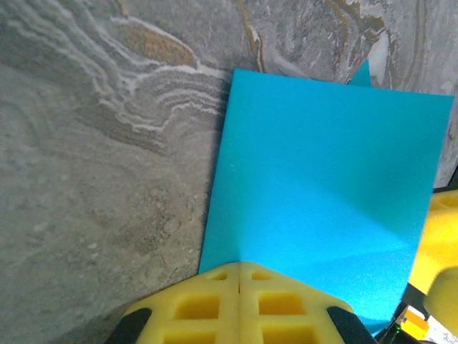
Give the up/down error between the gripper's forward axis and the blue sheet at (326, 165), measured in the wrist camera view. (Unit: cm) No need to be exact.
4 up
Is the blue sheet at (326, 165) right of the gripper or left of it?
right
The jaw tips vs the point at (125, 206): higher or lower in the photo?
lower
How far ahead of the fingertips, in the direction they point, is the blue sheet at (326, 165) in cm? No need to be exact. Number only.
1
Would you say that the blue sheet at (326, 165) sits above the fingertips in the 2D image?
yes
